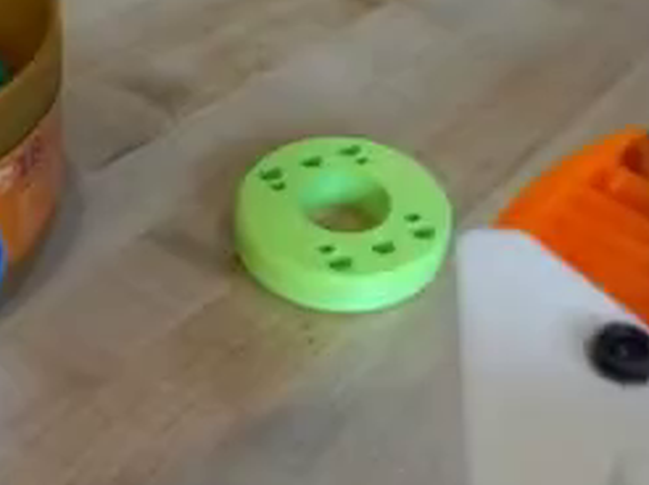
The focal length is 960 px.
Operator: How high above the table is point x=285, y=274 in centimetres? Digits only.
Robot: 1.6
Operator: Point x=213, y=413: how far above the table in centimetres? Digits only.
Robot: 0.0
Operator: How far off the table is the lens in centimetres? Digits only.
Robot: 28.2
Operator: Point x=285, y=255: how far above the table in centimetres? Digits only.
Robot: 2.1
